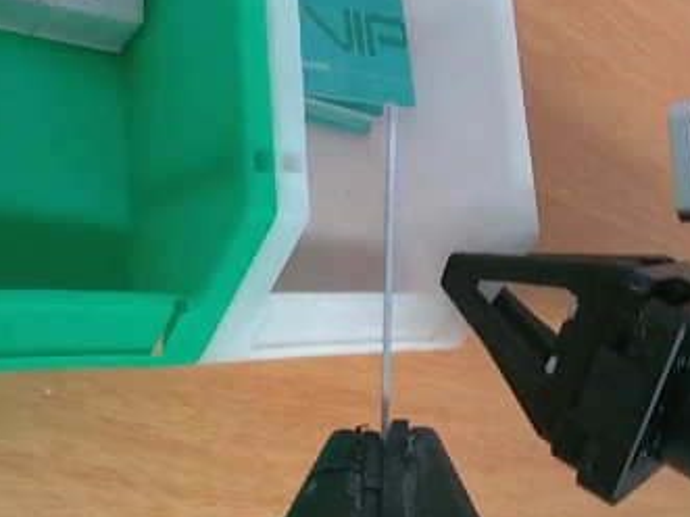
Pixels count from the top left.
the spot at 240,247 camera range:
23.7 cm.
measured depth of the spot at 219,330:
25.6 cm.
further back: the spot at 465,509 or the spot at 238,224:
The spot at 238,224.
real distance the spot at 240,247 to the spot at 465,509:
16.9 cm.
